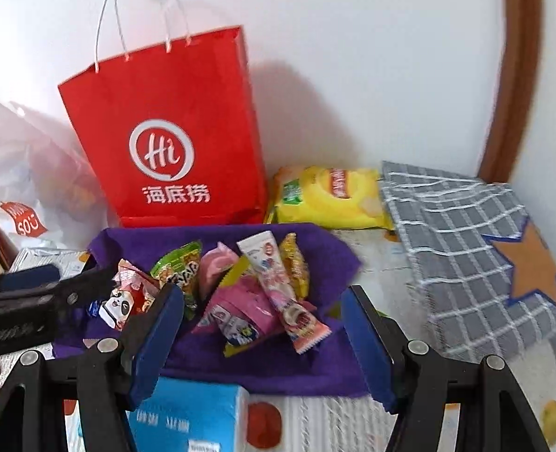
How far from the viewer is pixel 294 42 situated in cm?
34.2

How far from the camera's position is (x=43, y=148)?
30.1cm

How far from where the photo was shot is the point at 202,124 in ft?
0.931

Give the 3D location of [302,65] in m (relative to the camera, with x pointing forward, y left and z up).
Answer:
(0.365, -0.037, 0.229)

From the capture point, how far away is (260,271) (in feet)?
0.885

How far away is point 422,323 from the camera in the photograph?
297 mm

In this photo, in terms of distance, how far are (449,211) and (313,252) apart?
0.238 m

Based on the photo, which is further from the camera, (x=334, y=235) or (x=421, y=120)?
(x=421, y=120)

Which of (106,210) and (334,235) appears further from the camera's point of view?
(106,210)

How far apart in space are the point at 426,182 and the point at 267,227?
0.280 metres

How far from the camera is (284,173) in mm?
432

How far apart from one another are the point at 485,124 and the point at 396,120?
0.678ft

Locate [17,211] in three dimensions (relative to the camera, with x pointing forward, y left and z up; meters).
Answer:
(0.320, 0.419, 0.019)

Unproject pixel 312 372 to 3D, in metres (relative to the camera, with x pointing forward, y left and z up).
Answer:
(0.246, -0.034, -0.139)

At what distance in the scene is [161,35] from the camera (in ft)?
1.033

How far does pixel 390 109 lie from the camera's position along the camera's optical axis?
0.413 m

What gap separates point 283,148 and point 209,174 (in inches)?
6.47

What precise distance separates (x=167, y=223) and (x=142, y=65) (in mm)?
226

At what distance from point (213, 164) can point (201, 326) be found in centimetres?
18.0

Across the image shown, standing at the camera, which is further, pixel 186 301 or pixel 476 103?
pixel 476 103

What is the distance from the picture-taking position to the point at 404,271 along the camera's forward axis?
354 mm
